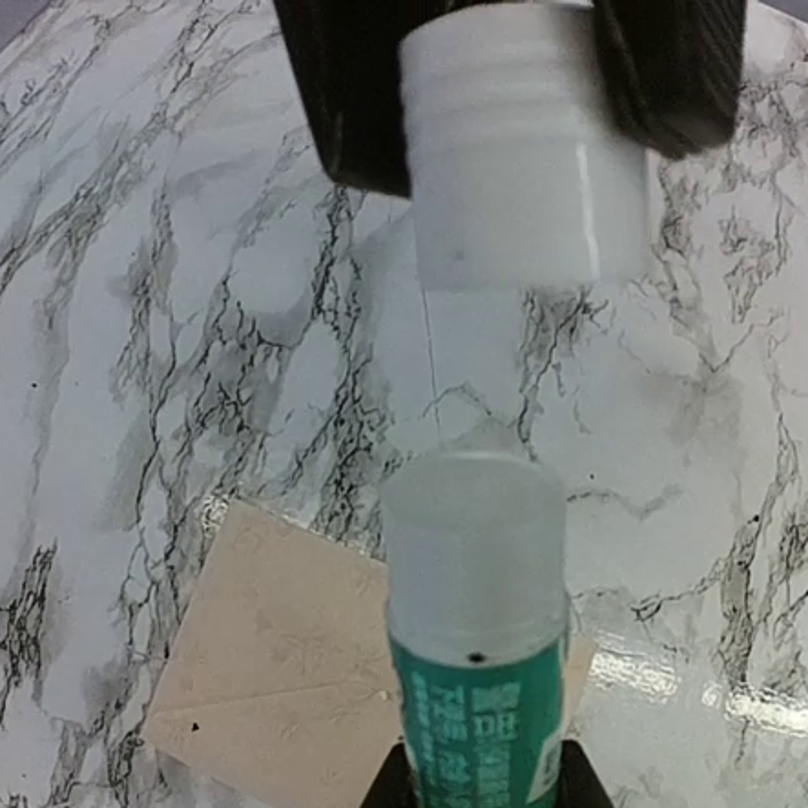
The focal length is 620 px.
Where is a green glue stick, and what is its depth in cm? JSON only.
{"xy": [473, 520], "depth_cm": 4.9}
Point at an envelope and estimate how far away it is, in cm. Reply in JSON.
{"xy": [274, 703], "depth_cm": 22.0}
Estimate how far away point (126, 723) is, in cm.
21.4
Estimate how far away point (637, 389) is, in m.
0.269
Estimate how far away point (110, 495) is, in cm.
24.0
